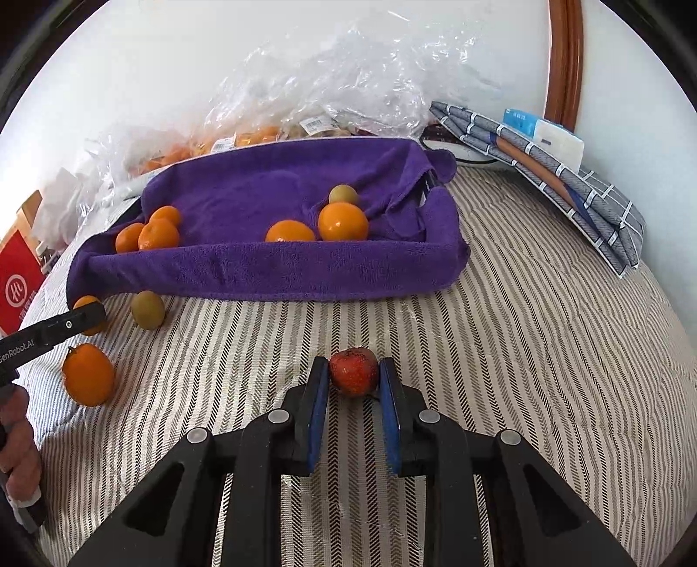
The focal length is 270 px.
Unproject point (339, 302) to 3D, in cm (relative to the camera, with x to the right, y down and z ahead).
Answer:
(-0.8, 0.4, 16.1)

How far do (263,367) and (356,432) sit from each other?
5.9 cm

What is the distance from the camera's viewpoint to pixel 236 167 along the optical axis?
0.943ft

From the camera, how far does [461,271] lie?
0.542ft

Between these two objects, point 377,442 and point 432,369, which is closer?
point 377,442

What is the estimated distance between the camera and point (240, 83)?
32.4 cm

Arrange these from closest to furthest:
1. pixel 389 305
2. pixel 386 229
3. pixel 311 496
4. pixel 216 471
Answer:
pixel 216 471
pixel 311 496
pixel 389 305
pixel 386 229

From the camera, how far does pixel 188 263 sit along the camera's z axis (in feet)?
0.485

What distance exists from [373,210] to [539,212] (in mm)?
192

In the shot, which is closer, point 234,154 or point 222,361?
point 222,361

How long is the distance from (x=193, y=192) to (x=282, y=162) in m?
0.123

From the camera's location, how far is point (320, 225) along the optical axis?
0.168 metres

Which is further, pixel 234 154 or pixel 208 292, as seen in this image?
pixel 234 154

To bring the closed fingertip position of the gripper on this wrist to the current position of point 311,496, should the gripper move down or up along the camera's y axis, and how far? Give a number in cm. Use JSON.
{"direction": "down", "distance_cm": 4.8}

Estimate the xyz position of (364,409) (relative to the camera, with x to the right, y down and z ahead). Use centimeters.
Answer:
(0.5, 5.2, 11.7)

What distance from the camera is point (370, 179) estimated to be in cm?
24.1

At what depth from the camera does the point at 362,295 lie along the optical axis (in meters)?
0.153

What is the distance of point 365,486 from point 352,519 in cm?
1.6

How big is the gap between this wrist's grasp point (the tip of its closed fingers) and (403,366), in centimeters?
2.4

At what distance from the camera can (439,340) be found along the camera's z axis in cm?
13.9

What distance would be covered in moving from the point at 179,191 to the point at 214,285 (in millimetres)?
229

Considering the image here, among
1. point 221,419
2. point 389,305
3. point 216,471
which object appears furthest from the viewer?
point 389,305

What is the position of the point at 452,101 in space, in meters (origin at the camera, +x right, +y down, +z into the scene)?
(0.128, -0.252, 0.262)

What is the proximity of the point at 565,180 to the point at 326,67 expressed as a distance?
37.3 centimetres

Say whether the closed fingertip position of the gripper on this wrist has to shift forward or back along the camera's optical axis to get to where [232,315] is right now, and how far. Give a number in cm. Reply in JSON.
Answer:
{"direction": "forward", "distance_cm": 2.7}

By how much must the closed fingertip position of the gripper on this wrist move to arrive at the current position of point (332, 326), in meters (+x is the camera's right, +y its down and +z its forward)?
(-0.013, -0.020, 0.020)

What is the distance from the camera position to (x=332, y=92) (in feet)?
1.029
